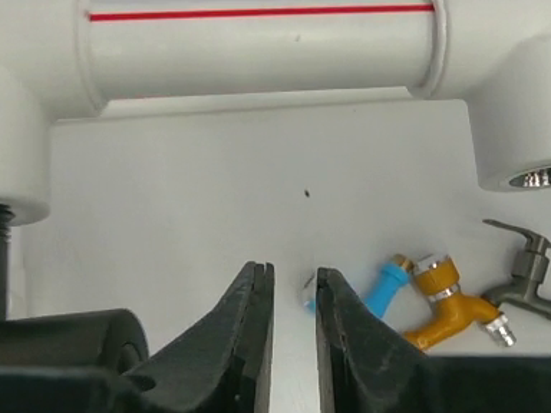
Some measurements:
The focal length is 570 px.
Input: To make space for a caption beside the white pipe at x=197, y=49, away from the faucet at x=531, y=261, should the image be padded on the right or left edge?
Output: left
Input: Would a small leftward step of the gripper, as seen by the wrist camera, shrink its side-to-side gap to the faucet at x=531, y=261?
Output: no
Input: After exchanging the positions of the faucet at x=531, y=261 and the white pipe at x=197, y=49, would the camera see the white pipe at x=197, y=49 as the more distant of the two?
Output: yes
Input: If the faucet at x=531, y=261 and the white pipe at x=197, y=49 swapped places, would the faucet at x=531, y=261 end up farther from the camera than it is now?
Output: no
